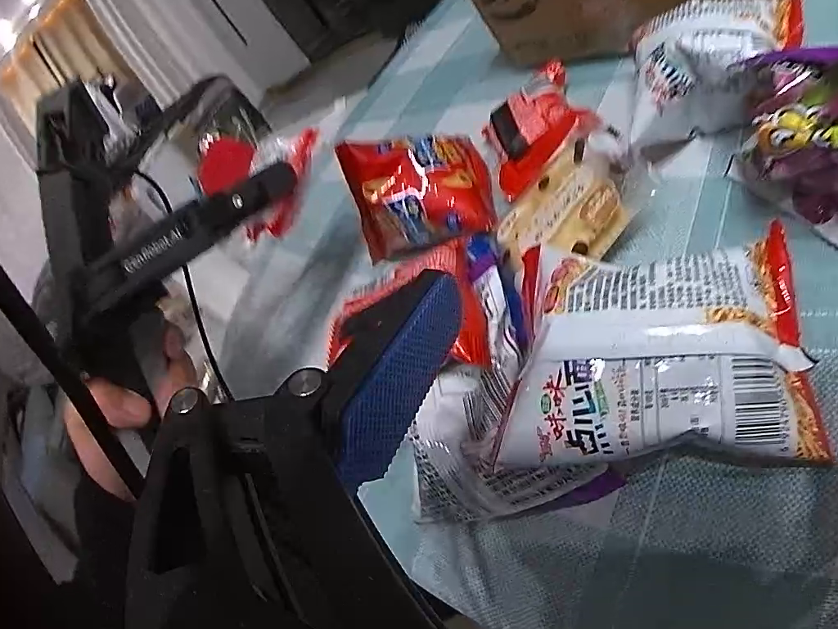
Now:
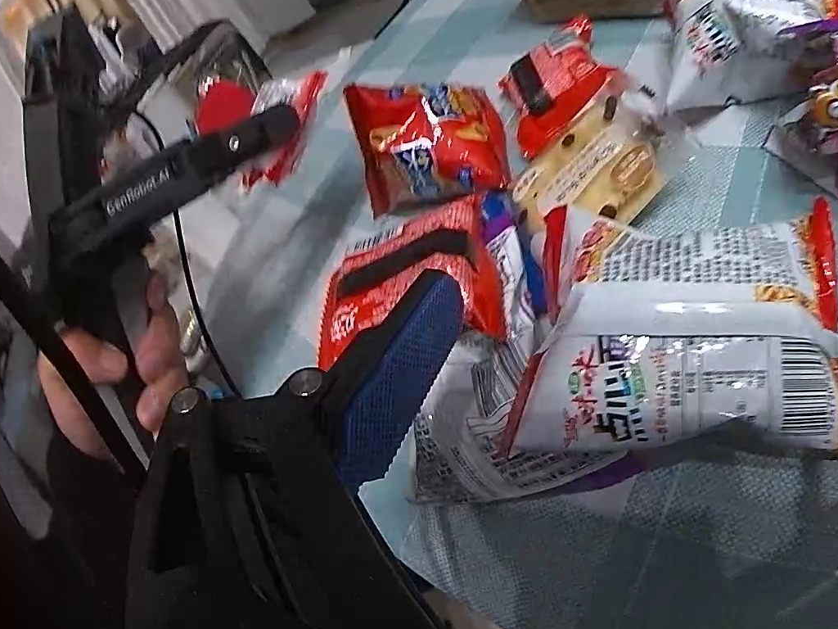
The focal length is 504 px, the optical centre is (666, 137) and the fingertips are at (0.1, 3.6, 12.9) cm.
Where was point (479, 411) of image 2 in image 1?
[471, 435]
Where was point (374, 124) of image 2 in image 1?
[365, 177]
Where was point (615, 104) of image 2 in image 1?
[583, 146]
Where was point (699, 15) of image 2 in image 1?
[654, 56]
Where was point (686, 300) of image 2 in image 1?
[642, 325]
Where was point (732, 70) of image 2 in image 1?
[691, 105]
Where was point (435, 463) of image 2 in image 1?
[435, 485]
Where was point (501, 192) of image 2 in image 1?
[487, 233]
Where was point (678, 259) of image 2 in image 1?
[634, 288]
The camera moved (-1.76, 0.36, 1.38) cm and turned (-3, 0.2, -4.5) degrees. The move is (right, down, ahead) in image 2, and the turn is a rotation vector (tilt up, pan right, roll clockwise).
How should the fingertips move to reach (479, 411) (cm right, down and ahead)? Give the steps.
Same point in image 1: (471, 435)
Lens distortion: too large to triangulate
Estimated depth ≈ 14.0 cm
Right of the camera ≈ -6.2 cm
Down from the camera ≈ 9.0 cm
Offset = (right, down, depth) - fingertips = (-6.2, 9.0, 14.0) - (0.1, 3.6, 12.9) = (-6.3, 5.4, 1.1) cm
Between the fingers? no
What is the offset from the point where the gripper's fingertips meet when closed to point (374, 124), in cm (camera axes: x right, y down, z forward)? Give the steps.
Same point in image 1: (365, 177)
Lens distortion: too large to triangulate
Estimated depth ≈ 22.8 cm
Right of the camera ≈ -15.1 cm
Down from the camera ≈ -0.7 cm
Offset = (right, down, depth) - fingertips = (-15.1, -0.7, 22.8) - (0.1, 3.6, 12.9) = (-15.2, -4.3, 9.9) cm
Between the fingers? no
